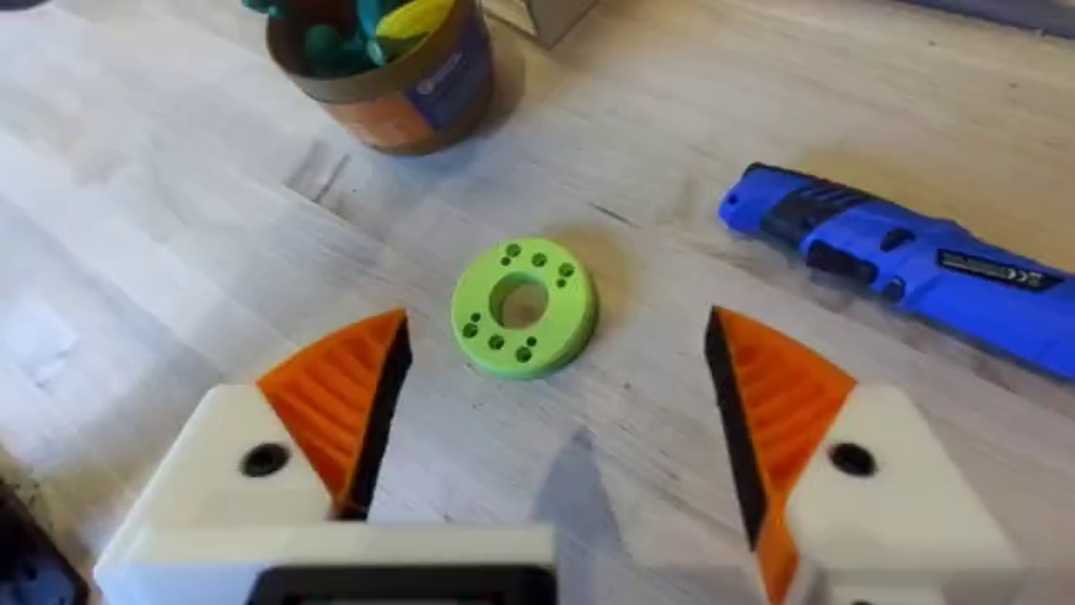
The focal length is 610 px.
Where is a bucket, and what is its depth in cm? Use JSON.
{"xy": [390, 76], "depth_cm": 36.9}
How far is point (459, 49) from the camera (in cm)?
39.1
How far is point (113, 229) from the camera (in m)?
0.516
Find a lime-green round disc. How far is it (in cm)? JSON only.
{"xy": [524, 306], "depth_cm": 38.6}
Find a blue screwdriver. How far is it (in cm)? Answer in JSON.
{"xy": [891, 259], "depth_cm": 30.3}
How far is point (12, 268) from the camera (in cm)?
53.0
